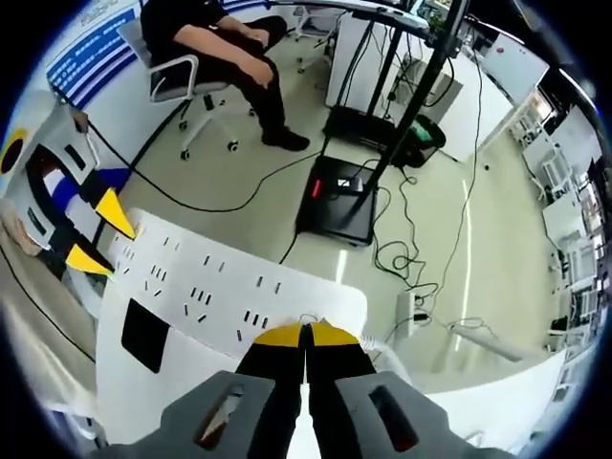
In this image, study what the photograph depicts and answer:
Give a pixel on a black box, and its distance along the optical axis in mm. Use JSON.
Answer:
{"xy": [339, 196], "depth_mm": 955}

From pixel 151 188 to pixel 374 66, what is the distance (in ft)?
5.258

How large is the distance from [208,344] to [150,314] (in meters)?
0.065

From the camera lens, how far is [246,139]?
3.749ft

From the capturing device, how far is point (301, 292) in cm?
12.9

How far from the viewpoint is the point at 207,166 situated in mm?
1057

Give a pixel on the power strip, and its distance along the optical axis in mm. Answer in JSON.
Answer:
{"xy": [210, 287], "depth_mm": 124}

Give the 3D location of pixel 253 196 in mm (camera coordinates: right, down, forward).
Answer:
(-266, -187, 1010)

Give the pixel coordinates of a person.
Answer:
(220, 49)

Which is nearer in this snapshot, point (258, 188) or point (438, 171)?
point (258, 188)

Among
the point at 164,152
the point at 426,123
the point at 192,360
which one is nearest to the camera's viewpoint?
the point at 192,360

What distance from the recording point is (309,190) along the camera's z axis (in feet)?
3.238

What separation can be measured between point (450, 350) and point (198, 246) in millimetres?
1271

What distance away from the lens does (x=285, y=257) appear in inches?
35.70

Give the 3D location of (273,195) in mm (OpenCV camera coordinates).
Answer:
(-166, -191, 1019)

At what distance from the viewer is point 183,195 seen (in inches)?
38.92

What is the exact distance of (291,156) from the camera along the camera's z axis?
3.647 ft

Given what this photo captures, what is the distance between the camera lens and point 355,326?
0.398 ft

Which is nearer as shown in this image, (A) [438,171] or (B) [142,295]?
(B) [142,295]

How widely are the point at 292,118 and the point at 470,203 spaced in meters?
1.440
